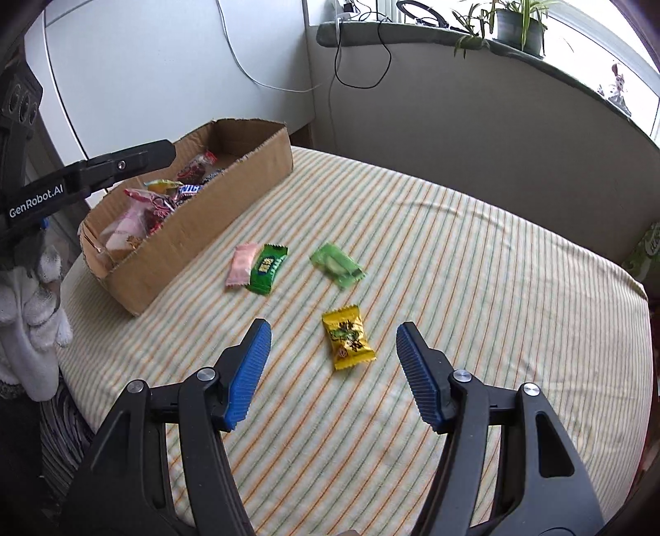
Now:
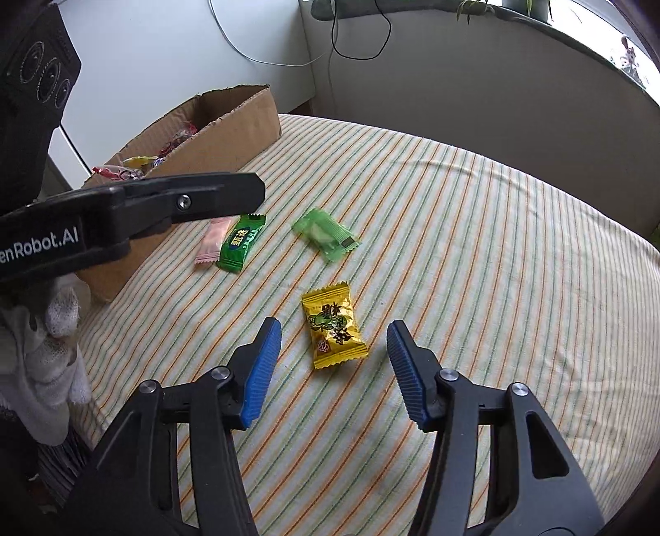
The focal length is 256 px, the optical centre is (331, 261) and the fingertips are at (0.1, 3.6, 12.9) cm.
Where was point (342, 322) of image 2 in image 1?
[356, 334]
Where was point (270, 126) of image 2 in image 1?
[285, 162]
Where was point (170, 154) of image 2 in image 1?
[203, 187]
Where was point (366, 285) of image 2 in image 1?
[371, 307]
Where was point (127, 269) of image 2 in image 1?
[156, 285]
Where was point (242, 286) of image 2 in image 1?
[271, 306]
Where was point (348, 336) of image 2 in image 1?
[360, 345]
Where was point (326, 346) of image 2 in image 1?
[344, 353]
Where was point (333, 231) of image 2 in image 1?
[344, 264]
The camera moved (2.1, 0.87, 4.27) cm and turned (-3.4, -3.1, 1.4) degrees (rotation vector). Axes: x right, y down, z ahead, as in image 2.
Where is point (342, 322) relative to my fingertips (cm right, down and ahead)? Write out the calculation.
Match in image 1: (356, 334)
Lens distortion: small
With the camera's turn undone = (356, 334) rotated by (3.4, 3.1, -1.4) degrees = (371, 317)
Shift in x = 371 − 342 = 29 px
Pixels from centre = 371 − 331 = 40 px
Depth = (focal length × move right − pixels from centre × move ahead) ÷ shift = (256 × 2.1 − 40 × 4.27) ÷ 29 = (537.6 − 170.8) ÷ 29 = 366.8 ÷ 29 = 12.6 cm
Right of the camera = (x − centre x) × depth ÷ focal length = (342 − 331) × 12.6 ÷ 256 = 0.5 cm
Down from the camera = (y − centre y) × depth ÷ focal length = (322 − 261) × 12.6 ÷ 256 = 3.0 cm
Offset = (right, down, depth) − fingertips = (0.5, 3.0, 12.6) − (0.1, 3.6, 12.9) = (0.4, -0.6, -0.3) cm
Would the fingertips close on that exact spot? yes
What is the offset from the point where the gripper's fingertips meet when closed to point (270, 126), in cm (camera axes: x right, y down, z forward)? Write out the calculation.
Match in image 1: (285, 162)
Lens distortion: too large to triangulate
Estimated depth ≈ 23.3 cm
Right of the camera ≈ -6.3 cm
Down from the camera ≈ -14.1 cm
Offset = (right, down, depth) − fingertips = (-6.3, -14.1, 23.3) − (0.1, 3.6, 12.9) = (-6.4, -17.7, 10.4) cm
Would the fingertips close on that exact spot? no
